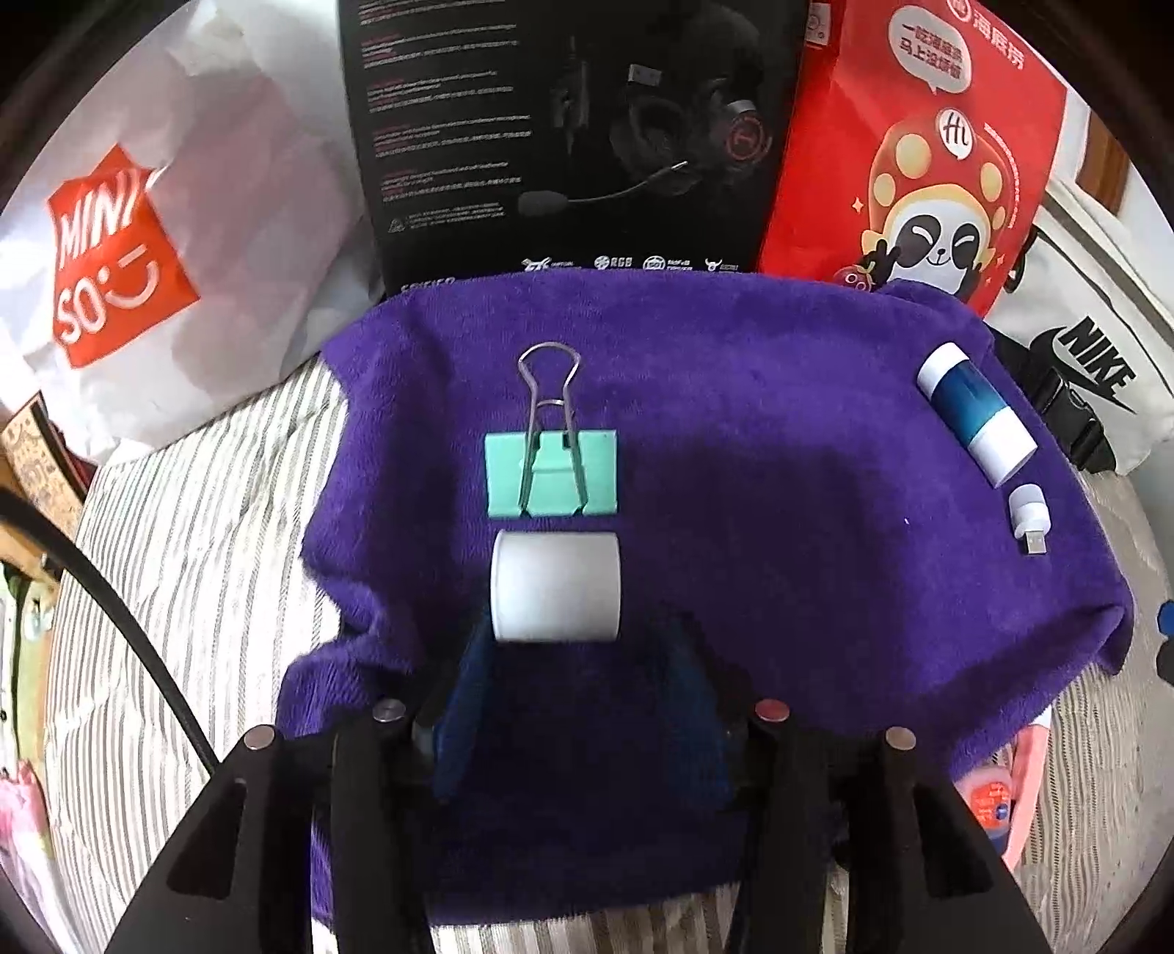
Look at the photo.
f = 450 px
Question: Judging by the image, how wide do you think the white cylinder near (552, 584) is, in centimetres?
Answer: ~3.1 cm.

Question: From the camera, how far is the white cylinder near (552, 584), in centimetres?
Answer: ~10.5 cm.

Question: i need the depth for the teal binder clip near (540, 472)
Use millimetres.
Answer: ~138 mm.

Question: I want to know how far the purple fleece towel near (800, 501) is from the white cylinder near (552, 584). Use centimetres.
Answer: ~10.1 cm.

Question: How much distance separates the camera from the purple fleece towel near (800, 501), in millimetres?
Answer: ~151 mm.

